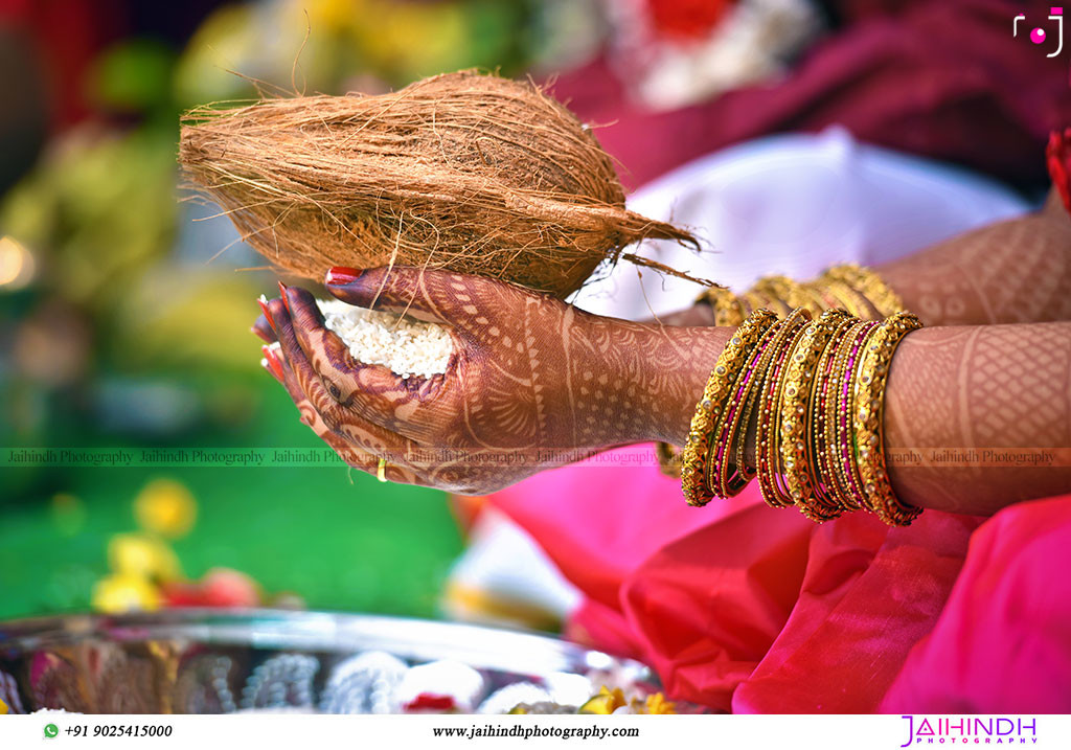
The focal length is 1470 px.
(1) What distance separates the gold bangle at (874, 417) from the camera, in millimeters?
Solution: 489
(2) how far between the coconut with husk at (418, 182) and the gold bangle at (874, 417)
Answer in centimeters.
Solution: 17.2
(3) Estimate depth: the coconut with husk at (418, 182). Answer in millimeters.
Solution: 498
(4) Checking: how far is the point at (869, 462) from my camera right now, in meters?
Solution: 0.492
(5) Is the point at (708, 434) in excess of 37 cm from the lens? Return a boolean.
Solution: True
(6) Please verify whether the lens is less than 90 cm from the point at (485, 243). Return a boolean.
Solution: True
